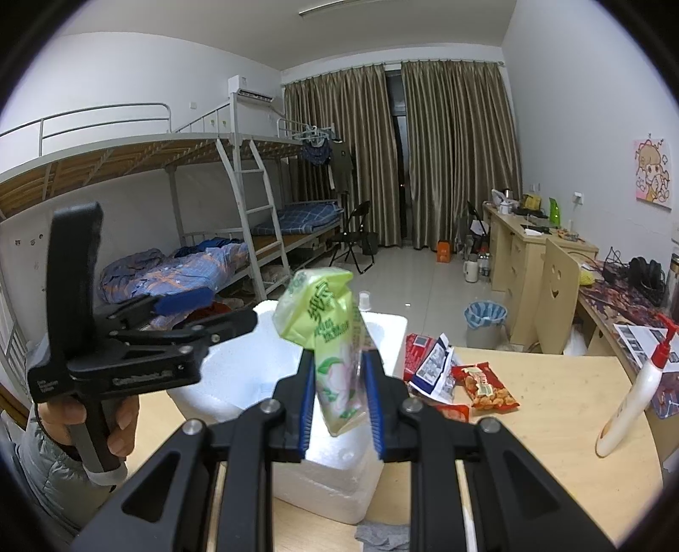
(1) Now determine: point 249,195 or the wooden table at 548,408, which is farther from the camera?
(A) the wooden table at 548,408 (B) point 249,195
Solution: B
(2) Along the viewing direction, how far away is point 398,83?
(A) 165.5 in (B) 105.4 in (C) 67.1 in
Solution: B
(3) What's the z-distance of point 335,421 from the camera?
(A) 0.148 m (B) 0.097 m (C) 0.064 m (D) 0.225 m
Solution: B
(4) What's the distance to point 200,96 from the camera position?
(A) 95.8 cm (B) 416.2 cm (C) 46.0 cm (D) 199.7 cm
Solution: D
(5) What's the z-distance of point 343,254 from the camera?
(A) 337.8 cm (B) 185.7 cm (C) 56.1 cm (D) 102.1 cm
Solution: A
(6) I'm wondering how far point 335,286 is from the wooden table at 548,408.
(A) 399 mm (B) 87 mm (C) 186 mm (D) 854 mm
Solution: A
